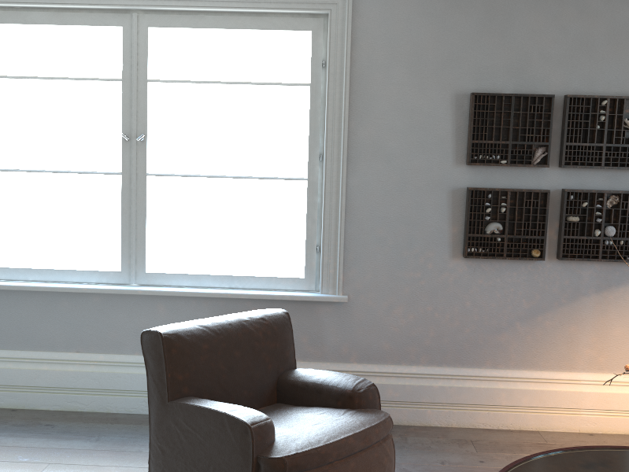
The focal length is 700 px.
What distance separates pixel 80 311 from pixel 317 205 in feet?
5.20

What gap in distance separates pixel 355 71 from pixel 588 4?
1.38 meters

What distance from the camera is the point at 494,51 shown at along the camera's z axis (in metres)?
4.05

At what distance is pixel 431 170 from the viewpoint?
412cm

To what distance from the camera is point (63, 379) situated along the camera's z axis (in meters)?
4.24

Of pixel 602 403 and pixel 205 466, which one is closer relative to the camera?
pixel 205 466

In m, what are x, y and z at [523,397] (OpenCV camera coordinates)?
(1.25, 0.97, 4.18)

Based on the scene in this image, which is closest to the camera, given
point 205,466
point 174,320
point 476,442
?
point 205,466

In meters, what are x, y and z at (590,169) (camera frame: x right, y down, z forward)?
(1.61, -0.39, 4.09)

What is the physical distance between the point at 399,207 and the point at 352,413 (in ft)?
4.83

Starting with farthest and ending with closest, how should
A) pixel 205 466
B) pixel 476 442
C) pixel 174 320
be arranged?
pixel 174 320 > pixel 476 442 > pixel 205 466

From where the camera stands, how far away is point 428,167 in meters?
4.11

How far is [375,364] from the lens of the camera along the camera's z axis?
166 inches

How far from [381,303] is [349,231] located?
1.55 ft

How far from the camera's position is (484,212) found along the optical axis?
406cm

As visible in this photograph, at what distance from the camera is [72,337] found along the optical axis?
4261 millimetres

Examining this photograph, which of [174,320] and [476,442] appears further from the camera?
[174,320]

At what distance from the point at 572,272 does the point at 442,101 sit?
1272 millimetres

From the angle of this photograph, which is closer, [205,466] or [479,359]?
[205,466]

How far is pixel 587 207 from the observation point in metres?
4.04

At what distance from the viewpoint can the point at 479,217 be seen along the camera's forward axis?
408 cm

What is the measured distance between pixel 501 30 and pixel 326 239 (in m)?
1.58

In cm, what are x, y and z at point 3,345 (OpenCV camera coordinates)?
(-191, 68, 428)
